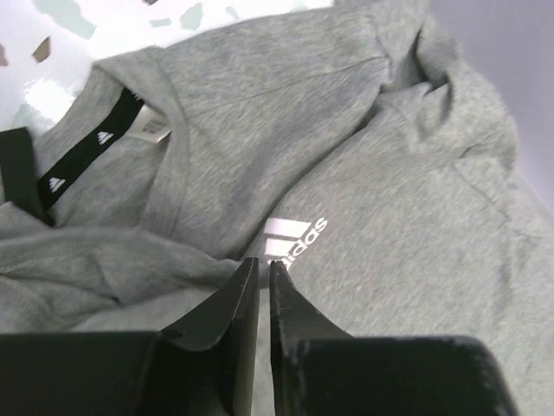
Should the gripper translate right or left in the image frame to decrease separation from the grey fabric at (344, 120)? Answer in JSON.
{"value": "right"}
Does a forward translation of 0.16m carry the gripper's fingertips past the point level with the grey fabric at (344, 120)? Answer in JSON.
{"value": true}
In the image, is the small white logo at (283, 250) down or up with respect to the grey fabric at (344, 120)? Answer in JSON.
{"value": "down"}
